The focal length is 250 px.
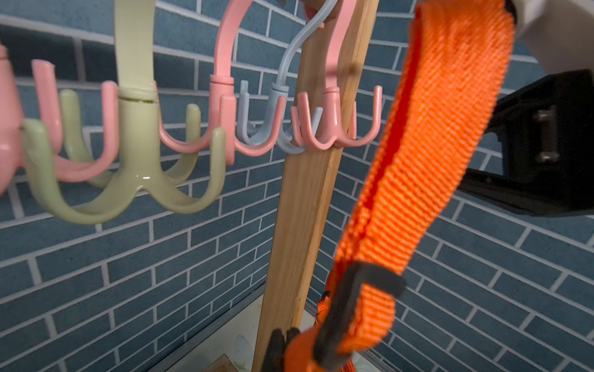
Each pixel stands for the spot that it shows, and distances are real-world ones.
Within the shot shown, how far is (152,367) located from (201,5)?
0.591 metres

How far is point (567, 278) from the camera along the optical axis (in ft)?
1.323

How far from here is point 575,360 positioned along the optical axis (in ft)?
1.364

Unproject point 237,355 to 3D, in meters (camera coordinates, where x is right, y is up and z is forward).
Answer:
(-0.122, -0.320, 0.499)

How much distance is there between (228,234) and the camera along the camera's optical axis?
516mm

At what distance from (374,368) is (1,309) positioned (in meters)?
0.624

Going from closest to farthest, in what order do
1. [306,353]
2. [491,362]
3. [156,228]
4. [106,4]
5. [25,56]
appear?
1. [306,353]
2. [25,56]
3. [106,4]
4. [156,228]
5. [491,362]

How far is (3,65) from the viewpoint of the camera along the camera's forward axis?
74mm

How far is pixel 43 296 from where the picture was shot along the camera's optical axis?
0.280 m

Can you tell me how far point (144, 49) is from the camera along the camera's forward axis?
0.097 meters

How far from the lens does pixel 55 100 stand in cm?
9.2

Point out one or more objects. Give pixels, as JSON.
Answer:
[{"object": "black buckle", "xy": [349, 309]}]

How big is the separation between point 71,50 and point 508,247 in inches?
25.20

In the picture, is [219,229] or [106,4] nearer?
[106,4]

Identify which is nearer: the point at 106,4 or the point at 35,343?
the point at 106,4

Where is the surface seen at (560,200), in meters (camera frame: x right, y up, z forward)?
(0.138, -0.007, 0.138)

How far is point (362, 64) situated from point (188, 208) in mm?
130

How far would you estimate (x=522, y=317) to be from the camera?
0.445 metres
